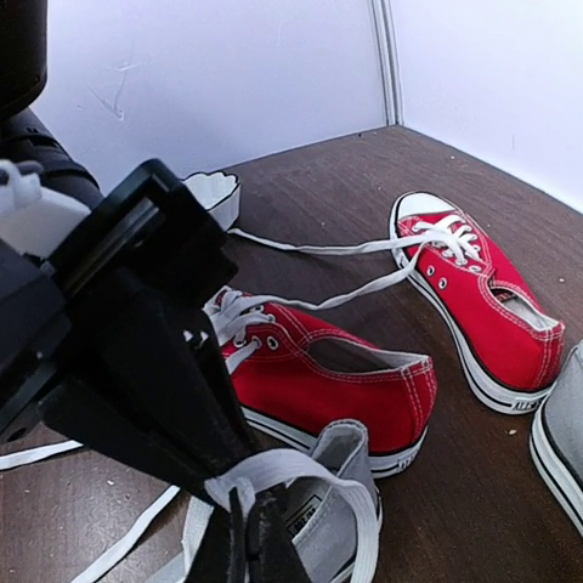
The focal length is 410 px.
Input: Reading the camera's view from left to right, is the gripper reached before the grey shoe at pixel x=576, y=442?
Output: yes
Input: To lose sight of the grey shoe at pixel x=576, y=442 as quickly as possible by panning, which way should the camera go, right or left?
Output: left
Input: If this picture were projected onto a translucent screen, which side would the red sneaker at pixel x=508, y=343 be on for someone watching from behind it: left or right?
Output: left
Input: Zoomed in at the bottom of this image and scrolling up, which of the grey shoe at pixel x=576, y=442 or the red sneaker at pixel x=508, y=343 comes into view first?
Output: the grey shoe
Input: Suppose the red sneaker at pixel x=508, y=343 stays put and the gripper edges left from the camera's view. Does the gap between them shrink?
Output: no
